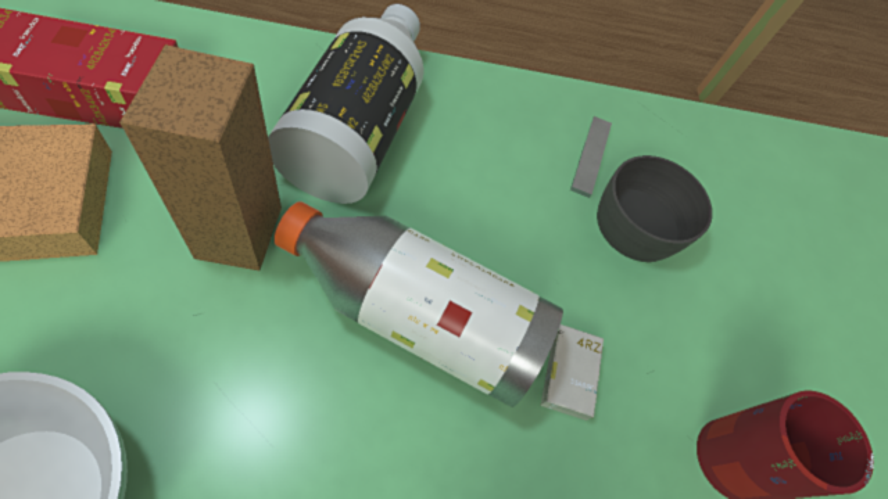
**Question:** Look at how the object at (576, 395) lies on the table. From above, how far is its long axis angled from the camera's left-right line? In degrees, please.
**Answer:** 74

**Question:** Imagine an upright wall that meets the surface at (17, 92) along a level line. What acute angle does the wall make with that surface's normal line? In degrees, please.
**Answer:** 90

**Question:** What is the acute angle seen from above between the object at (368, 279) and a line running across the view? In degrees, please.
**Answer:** 27

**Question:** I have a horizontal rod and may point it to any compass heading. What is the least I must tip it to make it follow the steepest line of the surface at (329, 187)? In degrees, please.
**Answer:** 90

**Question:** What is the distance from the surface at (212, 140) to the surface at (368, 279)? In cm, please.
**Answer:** 10.0

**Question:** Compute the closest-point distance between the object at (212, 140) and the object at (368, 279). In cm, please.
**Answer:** 1.1

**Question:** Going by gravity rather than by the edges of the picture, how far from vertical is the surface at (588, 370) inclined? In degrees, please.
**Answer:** 90

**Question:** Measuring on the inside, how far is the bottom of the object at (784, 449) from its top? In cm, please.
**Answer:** 6.4

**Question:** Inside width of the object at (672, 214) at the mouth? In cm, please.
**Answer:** 6.9

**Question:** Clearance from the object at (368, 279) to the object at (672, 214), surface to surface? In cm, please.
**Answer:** 8.7

